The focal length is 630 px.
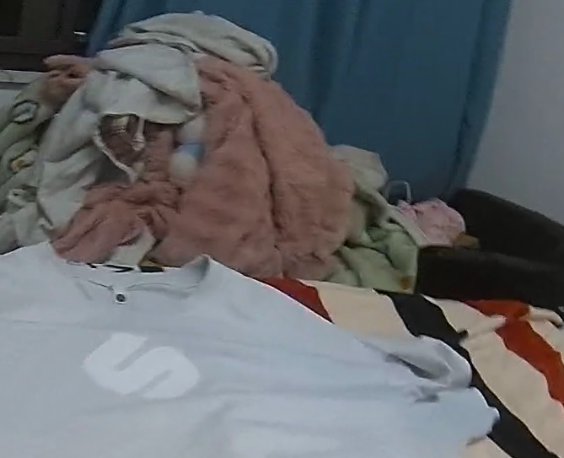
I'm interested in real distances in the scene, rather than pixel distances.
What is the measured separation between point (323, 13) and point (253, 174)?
88.6 cm

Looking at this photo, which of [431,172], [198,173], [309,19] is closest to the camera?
[198,173]

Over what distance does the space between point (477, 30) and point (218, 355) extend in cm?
200.4

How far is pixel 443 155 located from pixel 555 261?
63.6 cm

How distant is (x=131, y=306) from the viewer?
0.644 metres

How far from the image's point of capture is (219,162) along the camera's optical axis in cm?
131.1

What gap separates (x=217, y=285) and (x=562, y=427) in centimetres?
47.2

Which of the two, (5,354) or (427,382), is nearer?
(5,354)

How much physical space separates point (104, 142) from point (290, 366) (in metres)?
0.843

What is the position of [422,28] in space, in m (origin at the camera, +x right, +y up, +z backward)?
(0.502, 0.720, -2.101)

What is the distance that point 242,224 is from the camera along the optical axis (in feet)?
4.235

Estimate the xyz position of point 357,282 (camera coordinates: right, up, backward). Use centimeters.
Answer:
(18.4, -12.6, -153.8)

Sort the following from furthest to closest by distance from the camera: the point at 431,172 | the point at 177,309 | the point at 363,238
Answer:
the point at 431,172 → the point at 363,238 → the point at 177,309

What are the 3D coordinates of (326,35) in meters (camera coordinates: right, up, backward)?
(0.158, 0.634, -1.974)

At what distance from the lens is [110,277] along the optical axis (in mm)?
698

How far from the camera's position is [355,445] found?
0.510 metres

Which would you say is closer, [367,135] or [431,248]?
[431,248]

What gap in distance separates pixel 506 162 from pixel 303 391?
186.1 centimetres

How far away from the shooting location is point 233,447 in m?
0.448

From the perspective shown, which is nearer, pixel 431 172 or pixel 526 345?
pixel 526 345

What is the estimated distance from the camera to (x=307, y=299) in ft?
2.695

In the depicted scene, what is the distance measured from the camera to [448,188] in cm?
234.3

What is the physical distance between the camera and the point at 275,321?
2.306 ft
